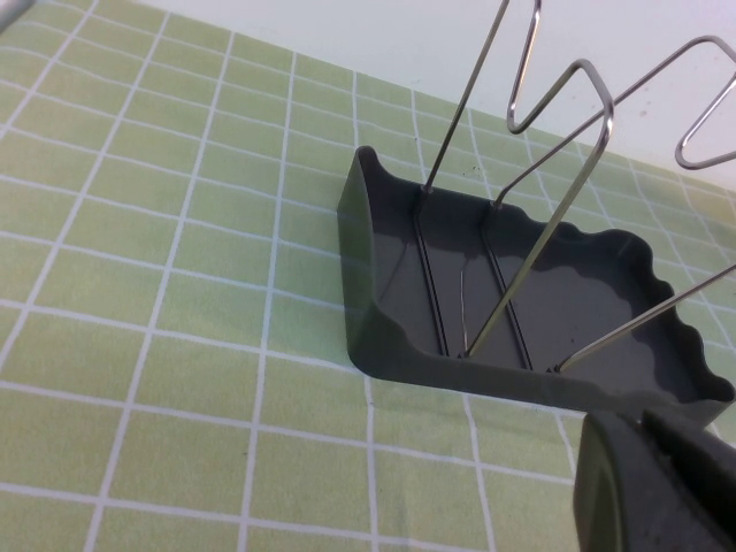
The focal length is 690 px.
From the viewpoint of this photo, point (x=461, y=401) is 314 mm away.
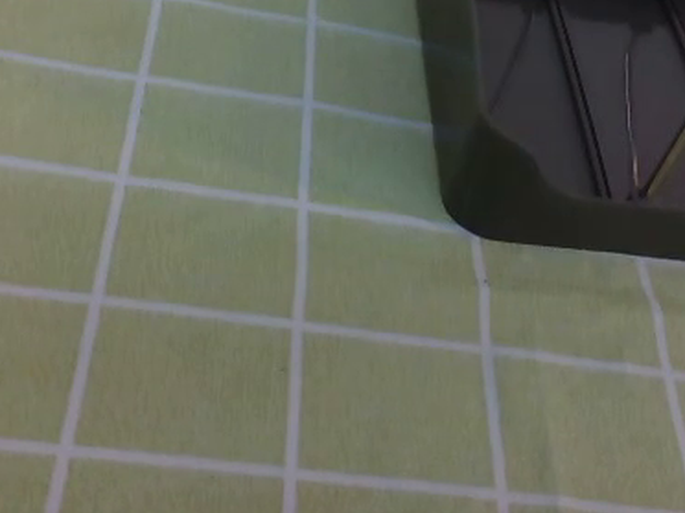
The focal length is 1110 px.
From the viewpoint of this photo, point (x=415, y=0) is 360 mm away.
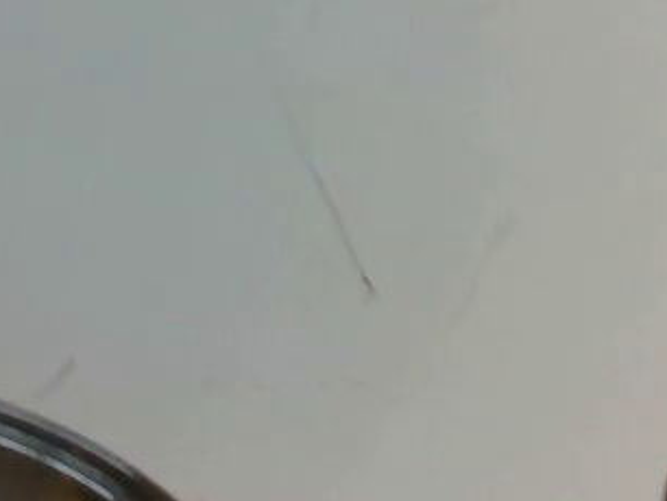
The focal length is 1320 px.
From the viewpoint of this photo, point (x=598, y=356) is 567 mm away.
